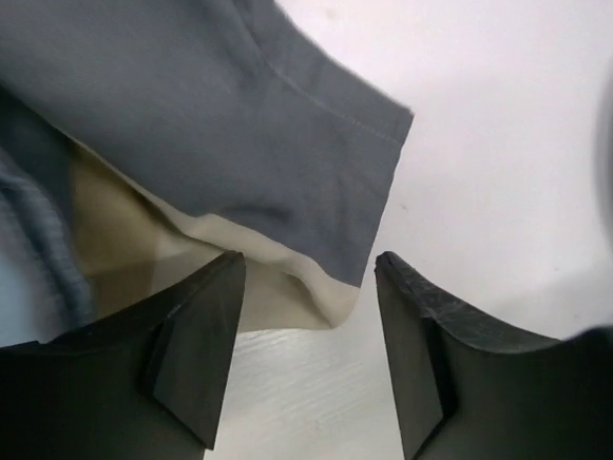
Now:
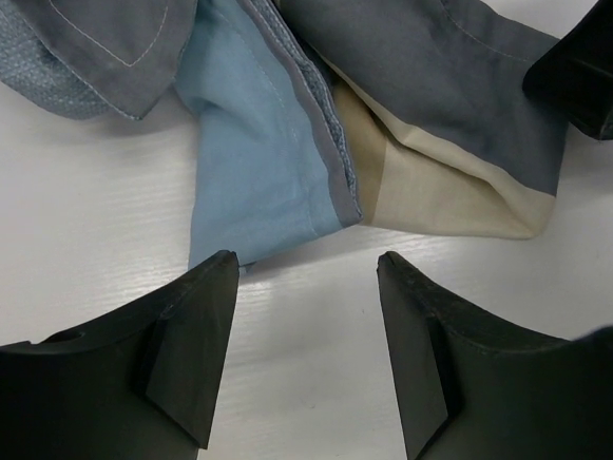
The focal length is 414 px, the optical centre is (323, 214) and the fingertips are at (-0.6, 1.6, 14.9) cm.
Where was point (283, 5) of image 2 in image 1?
out of view
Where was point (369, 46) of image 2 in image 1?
[139, 126]
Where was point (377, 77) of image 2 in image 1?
[147, 160]
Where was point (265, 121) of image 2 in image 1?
out of view
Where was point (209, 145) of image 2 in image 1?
out of view
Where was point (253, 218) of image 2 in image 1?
out of view
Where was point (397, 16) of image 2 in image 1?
[189, 72]
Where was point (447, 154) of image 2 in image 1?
[251, 246]
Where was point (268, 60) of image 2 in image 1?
out of view
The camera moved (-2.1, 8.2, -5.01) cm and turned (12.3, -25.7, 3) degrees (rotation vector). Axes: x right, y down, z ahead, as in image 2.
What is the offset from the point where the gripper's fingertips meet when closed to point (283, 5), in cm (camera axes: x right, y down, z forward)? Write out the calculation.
Match in image 1: out of view, so can't triangulate
Depth by eye ≈ 18.4 cm
Right of the camera = (x - centre x) * depth / focal length = (283 - 323) * 18.4 / 414 = -1.8 cm
Down from the camera = (y - centre y) * depth / focal length = (5 - 214) * 18.4 / 414 = -9.3 cm
From the fingertips = (right, down, depth) - fingertips = (-1.8, -9.3, 18.4) - (-0.6, 1.6, 14.9) = (-1.2, -10.9, 3.5) cm
Between the fingers? no
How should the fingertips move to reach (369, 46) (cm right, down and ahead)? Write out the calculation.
Match in image 1: (139, 126)
Lens distortion: small
Corrected for the turn = (139, 126) rotated by (-12.3, 25.7, -3) degrees = (336, 225)
Shift in y = 225 - 46 = 179 px
Pixels from centre = 225 - 214 = 11 px
Depth = (focal length * move down - pixels from centre * move ahead) / shift = (414 * 8.2 - 11 * (-5.01)) / 179 = (3394.8 - (-55.11)) / 179 = 3449.91 / 179 = 19.3 cm
Right of the camera = (x - centre x) * depth / focal length = (369 - 323) * 19.3 / 414 = 2.1 cm
Down from the camera = (y - centre y) * depth / focal length = (46 - 214) * 19.3 / 414 = -7.8 cm
From the fingertips = (right, down, depth) - fingertips = (2.1, -7.8, 19.3) - (-0.6, 1.6, 14.9) = (2.7, -9.4, 4.4) cm
Between the fingers? no
